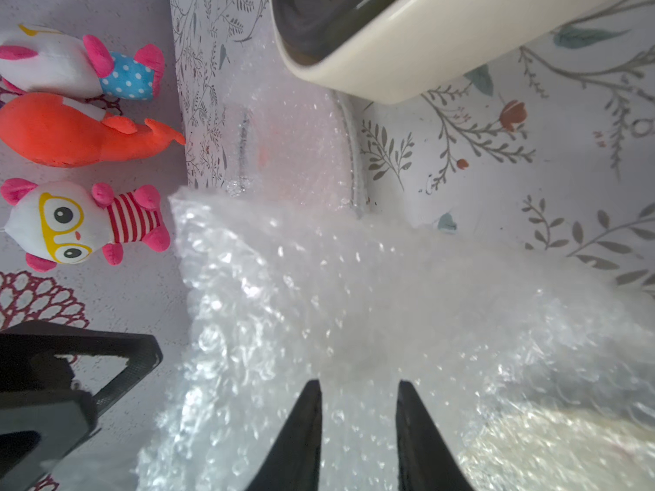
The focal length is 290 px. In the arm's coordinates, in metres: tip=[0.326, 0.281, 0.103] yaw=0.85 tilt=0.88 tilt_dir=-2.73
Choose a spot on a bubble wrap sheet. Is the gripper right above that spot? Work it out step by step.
Bubble wrap sheet: pixel (537, 361)
Going straight down, the gripper lands at: (486, 320)
Gap right in the picture ≈ 0.026 m
Gap up in the picture ≈ -0.011 m
Picture right, in the arm's axes = (cos(yaw), sin(yaw)) = (cos(0.85), sin(0.85)) = (0.660, 0.751)
Picture up, in the arm's axes = (-sin(yaw), cos(yaw)) = (-0.751, 0.660)
Move = gap right × picture right + gap up × picture up = 0.026 × (0.660, 0.751) + (-0.011) × (-0.751, 0.660) = (0.025, 0.012) m
Target = tip + move = (0.326, 0.281) + (0.025, 0.012) = (0.351, 0.293) m
Length of the move = √(0.025² + 0.012²) = 0.028 m
Lined up (within 0.02 m)? 0.028 ≥ 0.02, so no
